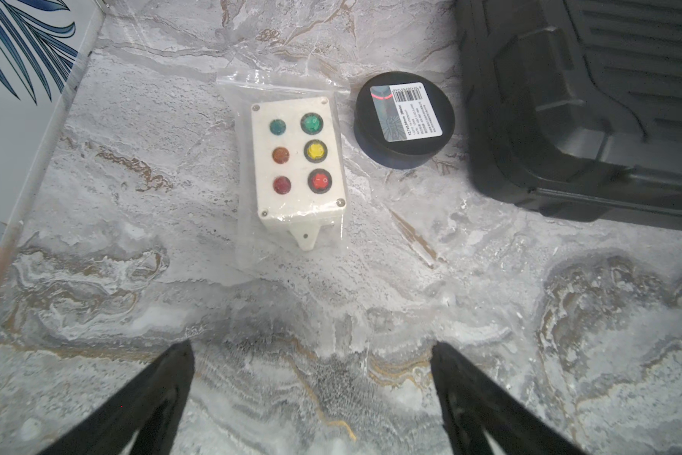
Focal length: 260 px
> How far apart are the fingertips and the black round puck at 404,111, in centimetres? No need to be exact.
19
